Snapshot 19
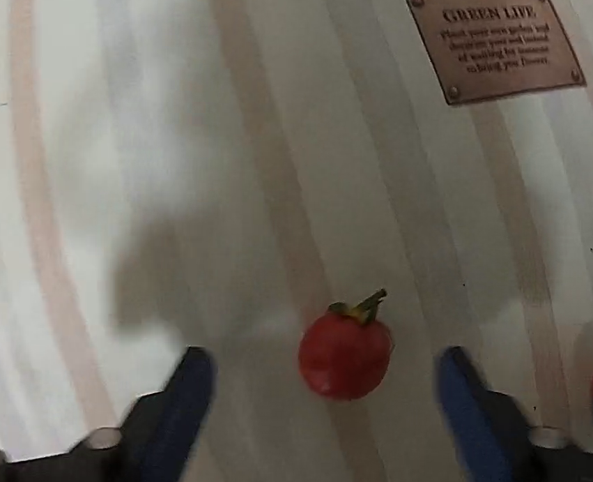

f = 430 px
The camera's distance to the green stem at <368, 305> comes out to 127 mm.
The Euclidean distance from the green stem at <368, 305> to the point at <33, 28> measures 161 mm.
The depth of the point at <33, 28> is 128 mm.
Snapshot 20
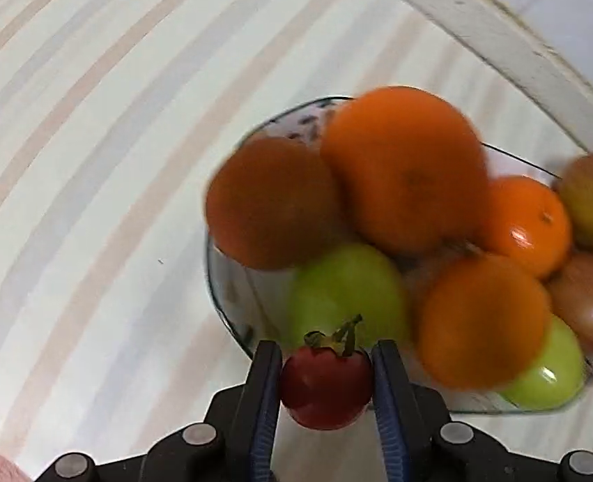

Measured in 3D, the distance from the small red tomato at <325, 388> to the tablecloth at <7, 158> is 207 mm.
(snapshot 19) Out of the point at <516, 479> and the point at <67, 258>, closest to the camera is the point at <516, 479>.
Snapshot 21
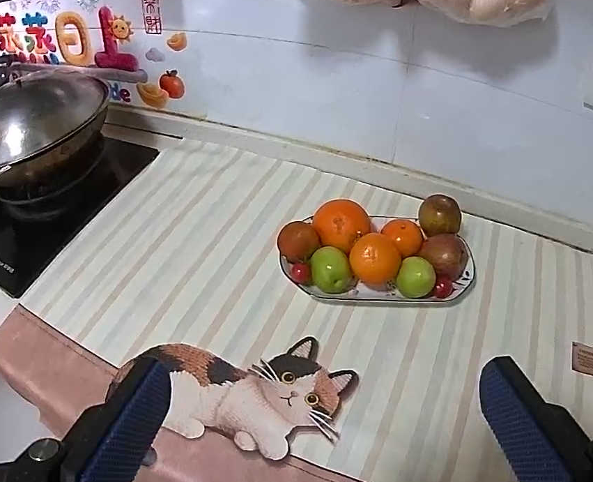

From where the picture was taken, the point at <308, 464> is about 411 mm away.
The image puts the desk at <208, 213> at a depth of 683 mm.
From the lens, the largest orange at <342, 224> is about 560 mm away.
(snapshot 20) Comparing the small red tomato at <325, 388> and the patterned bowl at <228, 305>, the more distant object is the patterned bowl.
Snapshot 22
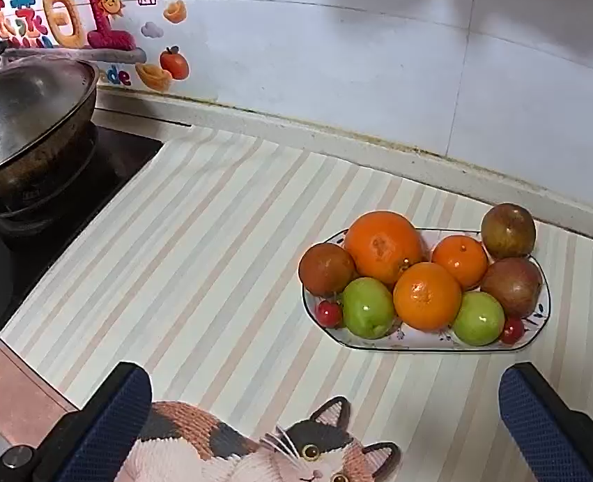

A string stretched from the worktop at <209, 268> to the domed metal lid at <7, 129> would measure 339 mm.
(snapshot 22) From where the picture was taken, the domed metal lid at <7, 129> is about 463 mm away.
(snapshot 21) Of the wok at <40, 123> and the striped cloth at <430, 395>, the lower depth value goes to the striped cloth.
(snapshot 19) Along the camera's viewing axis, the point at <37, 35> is 128 mm out.
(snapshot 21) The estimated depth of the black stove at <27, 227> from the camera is 657 mm.
